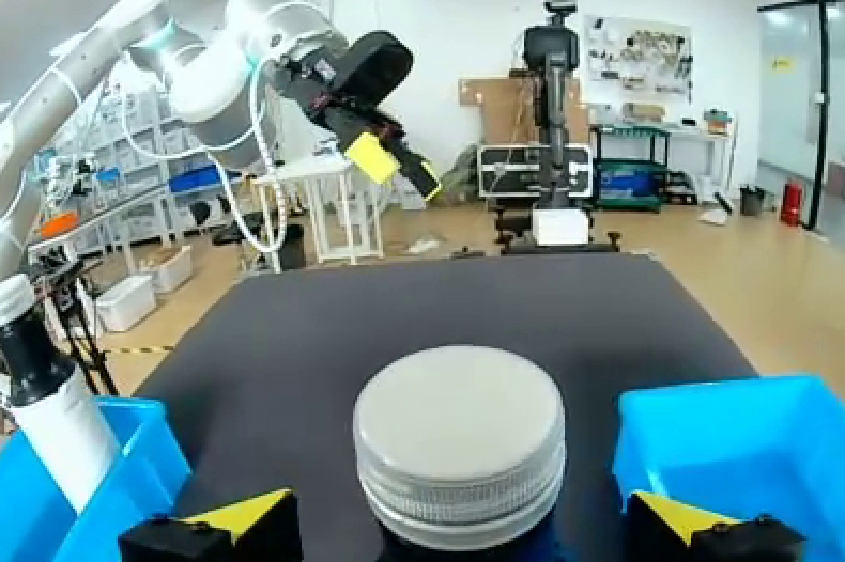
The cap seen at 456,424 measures 3.4 centimetres across.
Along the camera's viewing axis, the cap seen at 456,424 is 7.3 centimetres out.
